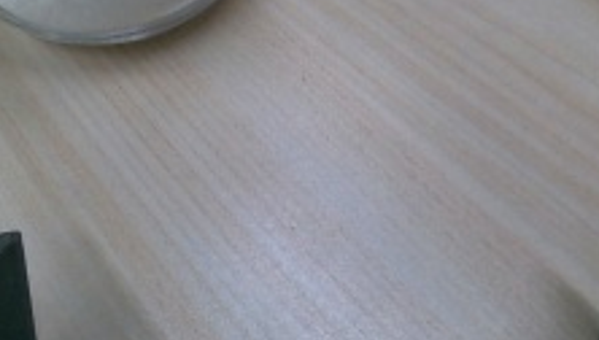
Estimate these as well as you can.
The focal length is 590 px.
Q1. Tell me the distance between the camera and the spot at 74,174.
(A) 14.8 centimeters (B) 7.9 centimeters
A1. (A)

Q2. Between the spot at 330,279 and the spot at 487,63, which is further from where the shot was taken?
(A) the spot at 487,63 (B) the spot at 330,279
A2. (A)

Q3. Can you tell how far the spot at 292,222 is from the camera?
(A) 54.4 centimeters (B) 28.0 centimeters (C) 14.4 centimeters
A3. (C)

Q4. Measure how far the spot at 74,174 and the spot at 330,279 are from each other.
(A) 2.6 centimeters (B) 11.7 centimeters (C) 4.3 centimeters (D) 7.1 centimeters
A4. (D)

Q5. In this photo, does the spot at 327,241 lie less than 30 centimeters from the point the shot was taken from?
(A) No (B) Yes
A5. (B)

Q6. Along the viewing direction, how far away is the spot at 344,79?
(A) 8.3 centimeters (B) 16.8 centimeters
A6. (B)

